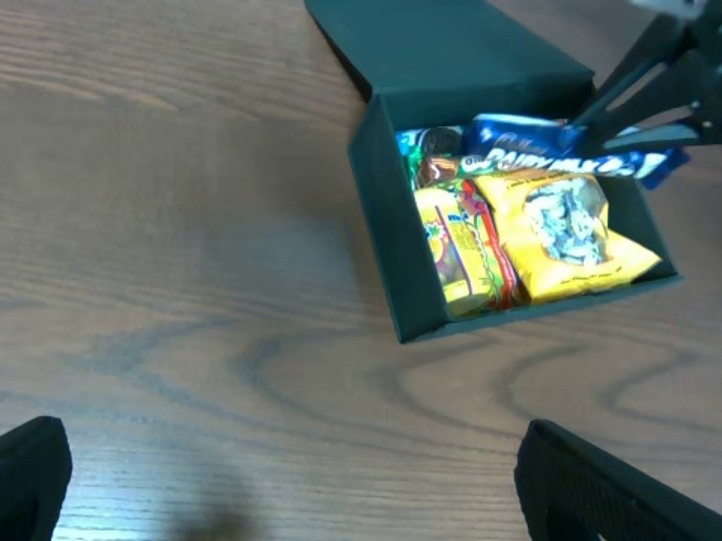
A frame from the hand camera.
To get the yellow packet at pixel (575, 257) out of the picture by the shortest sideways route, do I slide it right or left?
right
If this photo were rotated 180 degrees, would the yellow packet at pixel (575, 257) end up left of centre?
yes
